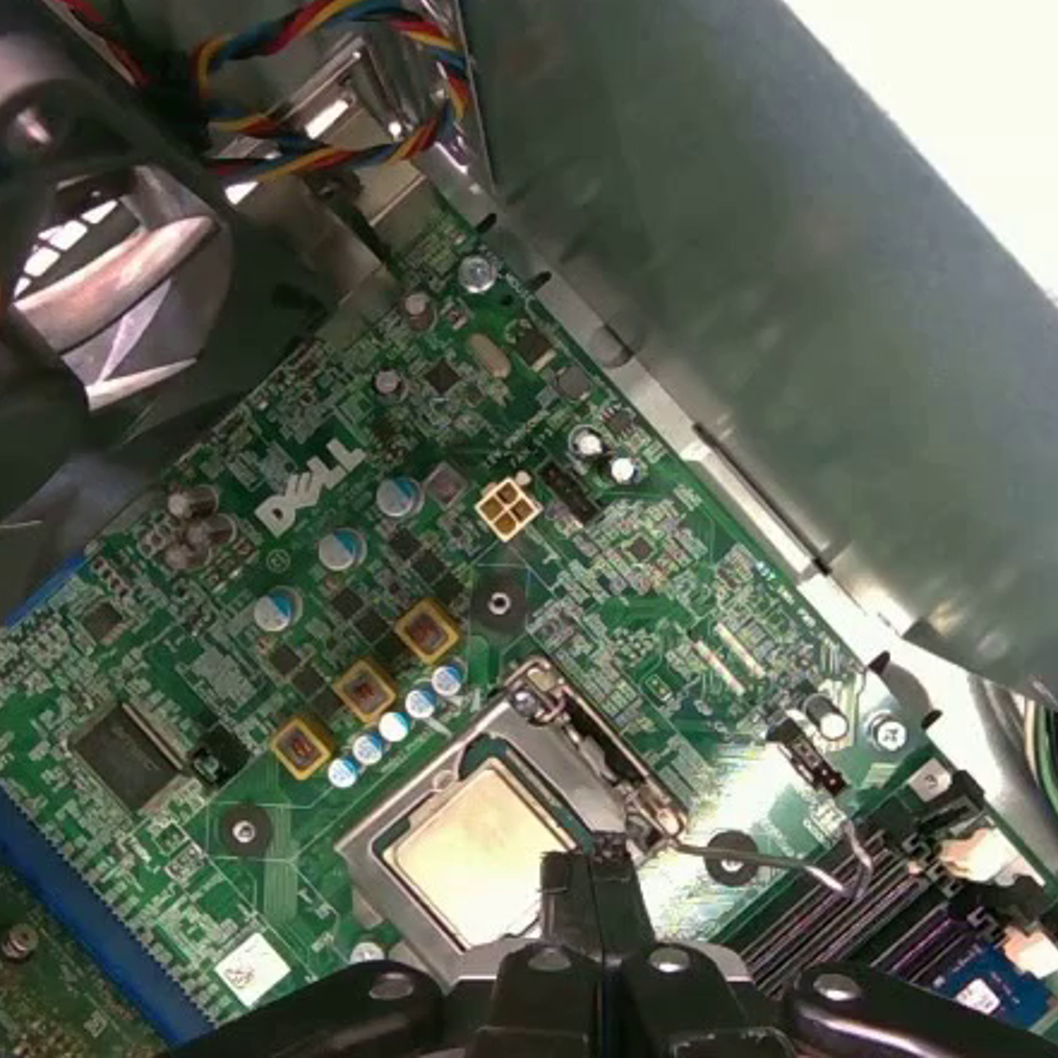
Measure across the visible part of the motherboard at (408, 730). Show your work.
True span ≈ 16.2 cm
Edge pixels: (120, 984), (697, 477)
Span in the image = √((697 − 120)² + (984 − 477)²) = 768 px
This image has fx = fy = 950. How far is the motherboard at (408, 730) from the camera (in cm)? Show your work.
Distance from the camera = focal length × true span / span in the image = 950 × 16.2 / 768 = 20.0 cm
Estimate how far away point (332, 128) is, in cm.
17.3
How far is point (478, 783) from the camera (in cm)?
20.1
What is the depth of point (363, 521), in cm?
20.6
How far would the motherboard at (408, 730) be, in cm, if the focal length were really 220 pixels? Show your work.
Distance from the camera = focal length × true span / span in the image = 220 × 16.2 / 768 = 4.6 cm
